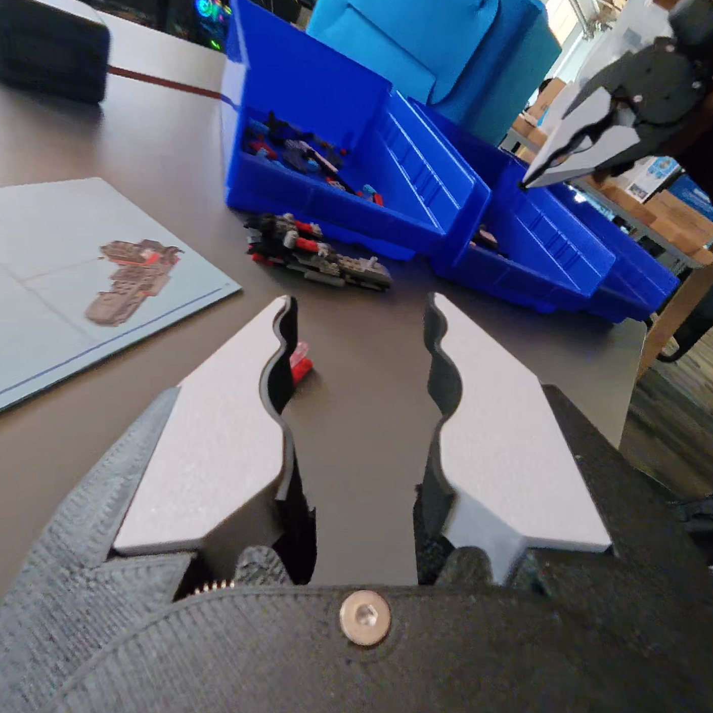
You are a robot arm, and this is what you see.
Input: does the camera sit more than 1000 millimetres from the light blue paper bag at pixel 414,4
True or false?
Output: false
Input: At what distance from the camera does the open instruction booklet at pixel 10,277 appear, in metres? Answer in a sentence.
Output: From where the picture was taken, the open instruction booklet at pixel 10,277 is about 0.197 metres away.
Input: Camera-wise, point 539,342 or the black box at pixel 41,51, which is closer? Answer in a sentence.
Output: Comparing point 539,342 and the black box at pixel 41,51, the smaller distance from the camera belongs to the black box at pixel 41,51.
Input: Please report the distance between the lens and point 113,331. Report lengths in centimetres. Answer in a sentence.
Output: The distance from the camera to point 113,331 is 20.4 centimetres.
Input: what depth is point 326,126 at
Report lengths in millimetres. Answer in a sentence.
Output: In this image, the depth of point 326,126 is roughly 545 millimetres.
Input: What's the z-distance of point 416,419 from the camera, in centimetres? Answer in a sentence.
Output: Along the camera's viewing axis, point 416,419 is 27.1 centimetres out.
